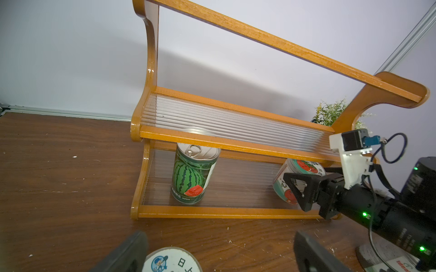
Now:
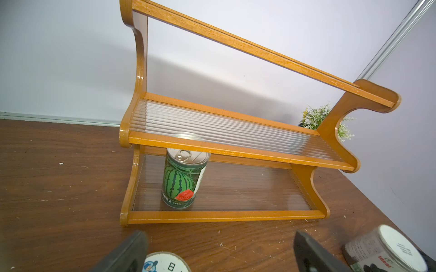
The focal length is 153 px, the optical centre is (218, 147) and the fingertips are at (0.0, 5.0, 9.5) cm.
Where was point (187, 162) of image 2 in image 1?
[197, 157]
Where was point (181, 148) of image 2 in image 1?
[191, 143]
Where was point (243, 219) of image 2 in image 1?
[253, 217]
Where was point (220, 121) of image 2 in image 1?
[231, 116]
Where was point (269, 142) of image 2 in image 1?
[281, 138]
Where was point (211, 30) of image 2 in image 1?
[225, 19]
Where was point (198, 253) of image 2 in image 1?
[207, 249]
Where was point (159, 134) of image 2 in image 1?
[169, 128]
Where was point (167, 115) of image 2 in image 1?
[177, 110]
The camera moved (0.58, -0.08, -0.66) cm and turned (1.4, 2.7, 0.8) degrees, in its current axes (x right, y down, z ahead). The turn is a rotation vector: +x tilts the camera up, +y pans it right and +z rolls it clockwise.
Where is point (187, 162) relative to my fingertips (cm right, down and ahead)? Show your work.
Match in image 1: (197, 157)
Lens distortion: small
Without the rotation = (197, 157) rotated by (-1.4, -2.7, -0.8) degrees = (190, 161)
Shift in x = 190 - 187 = 3 px, too small to triangulate
Estimated depth: about 24.2 cm
Right of the camera: about -4.9 cm
Down from the camera: about 2.2 cm
From the fingertips = (right, down, depth) - fingertips = (-4.9, 2.2, 24.2) - (0.0, 5.0, 9.5) = (-4.9, -2.8, 14.7) cm
Between the fingers? no
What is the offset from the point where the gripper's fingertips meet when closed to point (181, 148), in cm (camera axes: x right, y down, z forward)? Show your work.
Match in image 1: (191, 143)
Lens distortion: small
Without the rotation = (191, 143) rotated by (-1.4, -2.7, -0.8) degrees = (183, 147)
Shift in x = 183 - 181 = 2 px, too small to triangulate
Estimated depth: about 22.9 cm
Right of the camera = (x - centre x) * depth / focal length = (181 - 218) * 22.9 / 153 = -5.5 cm
Down from the camera = (y - centre y) * depth / focal length = (148 - 147) * 22.9 / 153 = 0.1 cm
From the fingertips = (right, down, depth) - fingertips = (-5.5, 0.1, 22.9) - (0.0, 5.0, 9.5) = (-5.5, -4.9, 13.4) cm
Between the fingers? no
